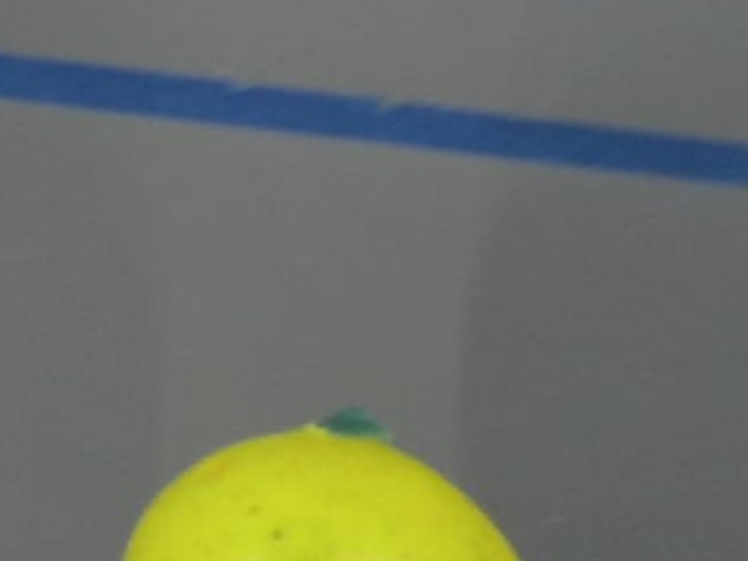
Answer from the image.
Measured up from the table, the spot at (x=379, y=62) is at zero inches.
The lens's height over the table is nine inches.
